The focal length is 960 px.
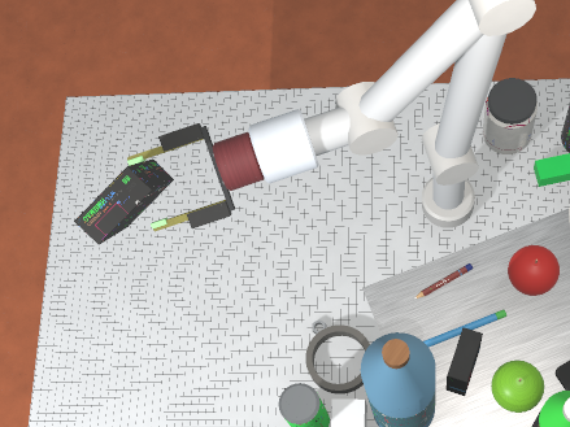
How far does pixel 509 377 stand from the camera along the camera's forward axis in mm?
1249

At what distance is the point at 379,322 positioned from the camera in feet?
4.491

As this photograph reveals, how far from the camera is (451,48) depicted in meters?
0.997

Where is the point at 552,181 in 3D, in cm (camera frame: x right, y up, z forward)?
(39.4, 4.8, 140.2)

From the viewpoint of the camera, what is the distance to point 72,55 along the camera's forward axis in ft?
8.353

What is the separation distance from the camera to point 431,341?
1.336 metres

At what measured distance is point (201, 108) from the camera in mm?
1547

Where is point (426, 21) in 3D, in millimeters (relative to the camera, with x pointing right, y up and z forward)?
(357, 482, 2435)

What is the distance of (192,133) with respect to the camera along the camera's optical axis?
3.716ft

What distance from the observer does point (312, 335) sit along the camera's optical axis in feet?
4.515

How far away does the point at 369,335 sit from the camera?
1.364m
